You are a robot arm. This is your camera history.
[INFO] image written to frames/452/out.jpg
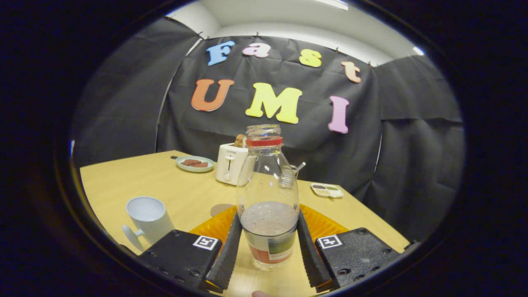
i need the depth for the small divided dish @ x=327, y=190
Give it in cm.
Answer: Somewhere near 55.2 cm.
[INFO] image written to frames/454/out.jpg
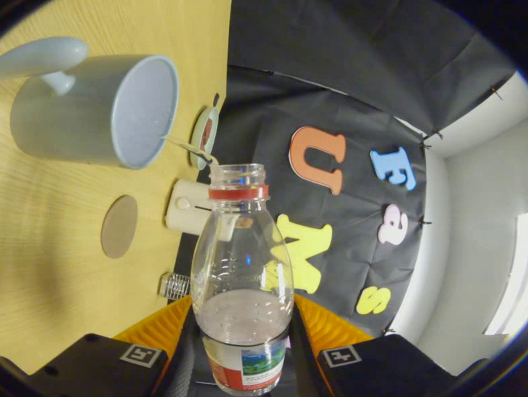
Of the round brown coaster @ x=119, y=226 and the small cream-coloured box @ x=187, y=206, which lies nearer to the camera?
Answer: The round brown coaster is the nearer one.
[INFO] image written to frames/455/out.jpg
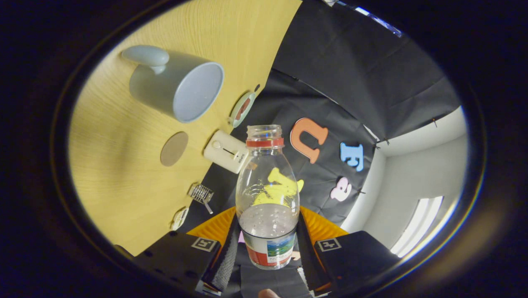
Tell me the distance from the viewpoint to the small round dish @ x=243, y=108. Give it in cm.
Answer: Somewhere near 58.7 cm.
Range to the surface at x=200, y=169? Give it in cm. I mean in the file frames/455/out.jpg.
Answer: The surface at x=200, y=169 sits about 59.6 cm away.
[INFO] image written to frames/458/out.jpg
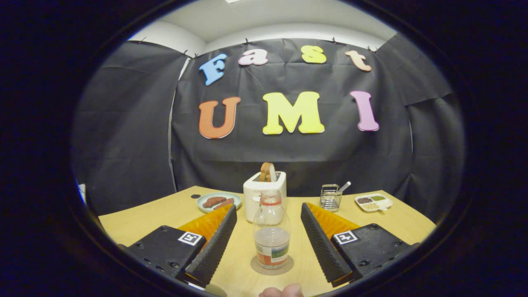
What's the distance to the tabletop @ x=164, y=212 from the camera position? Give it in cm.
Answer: About 37.8 cm.
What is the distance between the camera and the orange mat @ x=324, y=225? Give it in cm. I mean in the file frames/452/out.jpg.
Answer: Roughly 9.0 cm from the viewpoint.
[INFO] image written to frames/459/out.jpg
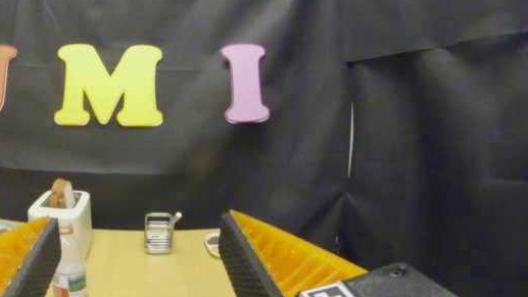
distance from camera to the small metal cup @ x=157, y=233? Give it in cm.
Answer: Depth: 79.1 cm.
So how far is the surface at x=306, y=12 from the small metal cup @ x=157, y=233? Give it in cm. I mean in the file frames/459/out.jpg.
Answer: About 102.3 cm apart.
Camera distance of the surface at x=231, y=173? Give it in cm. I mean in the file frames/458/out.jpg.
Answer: Maybe 77.3 cm.
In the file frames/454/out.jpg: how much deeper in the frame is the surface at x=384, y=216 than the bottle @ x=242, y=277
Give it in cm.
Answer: 99.4 cm farther.
